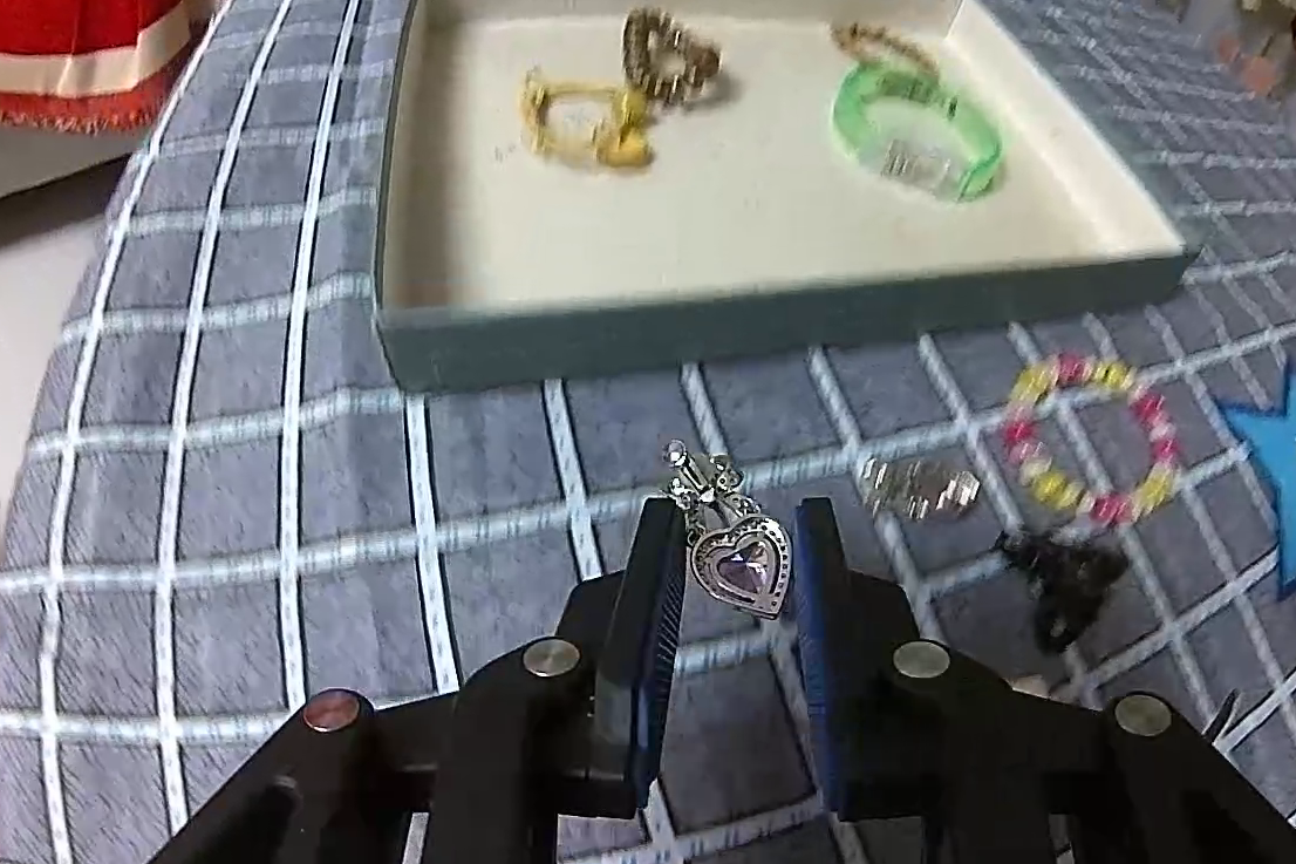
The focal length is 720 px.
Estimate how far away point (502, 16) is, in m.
0.30
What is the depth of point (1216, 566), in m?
0.20
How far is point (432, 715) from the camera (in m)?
0.07
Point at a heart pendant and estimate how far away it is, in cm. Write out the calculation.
Location: (742, 562)
Endpoints: (728, 604), (757, 515)
Size in pixels = sqrt((757 - 728)^2 + (604 - 515)^2) = 94 px
Real size: about 1.7 cm
Depth = focal length * real size / size in pixels = 720 * 1.7 / 94 = 13.0 cm
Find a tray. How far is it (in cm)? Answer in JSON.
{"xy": [755, 239], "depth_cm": 24.0}
